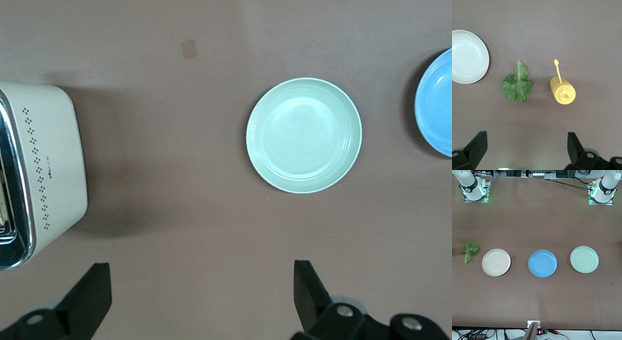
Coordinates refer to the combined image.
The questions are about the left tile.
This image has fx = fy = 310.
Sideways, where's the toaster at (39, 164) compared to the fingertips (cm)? 24.0 cm left
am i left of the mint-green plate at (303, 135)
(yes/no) Yes
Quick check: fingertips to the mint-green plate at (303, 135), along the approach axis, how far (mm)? Around 389 mm
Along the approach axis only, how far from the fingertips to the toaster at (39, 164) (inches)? Around 9.9 in
